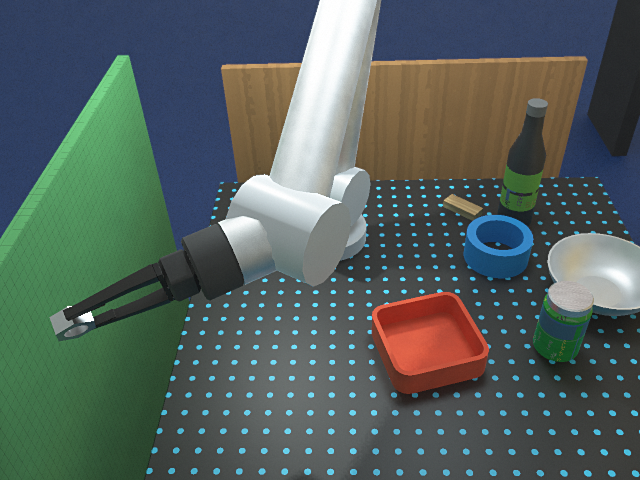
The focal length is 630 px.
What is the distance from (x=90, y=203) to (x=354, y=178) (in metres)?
0.40

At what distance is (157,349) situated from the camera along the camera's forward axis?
4.069 ft

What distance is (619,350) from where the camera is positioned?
896mm

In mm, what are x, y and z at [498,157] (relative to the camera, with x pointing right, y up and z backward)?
(413, 191, -1453)

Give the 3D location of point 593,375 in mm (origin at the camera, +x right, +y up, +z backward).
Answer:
(377, -187, -865)

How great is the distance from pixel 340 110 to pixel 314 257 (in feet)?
0.62

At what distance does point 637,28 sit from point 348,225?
2016 mm

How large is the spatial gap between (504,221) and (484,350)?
0.28 meters

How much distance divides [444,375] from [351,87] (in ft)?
1.31

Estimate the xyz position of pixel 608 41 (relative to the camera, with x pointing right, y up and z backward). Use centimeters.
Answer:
(114.1, 78.5, -248.4)

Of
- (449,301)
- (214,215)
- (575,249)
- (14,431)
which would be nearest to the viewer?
(14,431)

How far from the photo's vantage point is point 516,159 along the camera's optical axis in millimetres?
1027

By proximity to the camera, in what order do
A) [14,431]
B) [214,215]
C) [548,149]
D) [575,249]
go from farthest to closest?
[548,149], [214,215], [575,249], [14,431]

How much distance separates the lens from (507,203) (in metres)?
1.08

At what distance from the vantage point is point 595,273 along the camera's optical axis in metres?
1.01

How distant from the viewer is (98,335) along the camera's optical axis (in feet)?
3.11

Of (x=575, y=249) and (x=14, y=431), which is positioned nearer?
(x=14, y=431)

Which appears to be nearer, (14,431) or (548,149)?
(14,431)

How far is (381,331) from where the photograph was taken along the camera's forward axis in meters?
0.89

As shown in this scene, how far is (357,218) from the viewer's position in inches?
41.22

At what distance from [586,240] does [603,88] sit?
1788 mm

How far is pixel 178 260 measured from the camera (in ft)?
2.14

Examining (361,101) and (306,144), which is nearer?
(306,144)
